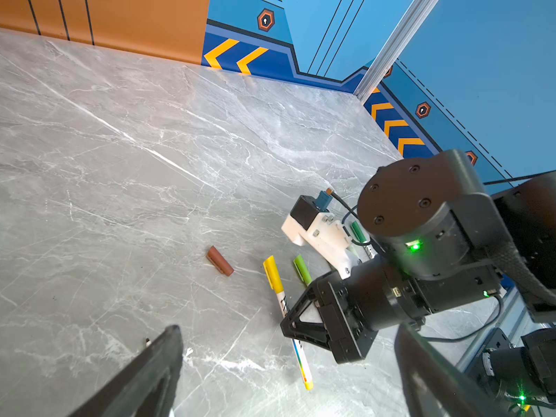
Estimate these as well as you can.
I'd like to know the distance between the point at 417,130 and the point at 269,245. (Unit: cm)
65.9 centimeters
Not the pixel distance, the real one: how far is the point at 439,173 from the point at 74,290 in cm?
33.4 centimeters
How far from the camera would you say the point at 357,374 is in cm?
30.9 centimeters
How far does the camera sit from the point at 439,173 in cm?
13.5 centimeters
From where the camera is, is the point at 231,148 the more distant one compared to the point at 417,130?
No
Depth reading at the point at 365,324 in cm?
20.8 centimeters
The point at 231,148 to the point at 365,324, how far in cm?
34.4 centimeters
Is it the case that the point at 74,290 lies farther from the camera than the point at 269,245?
No
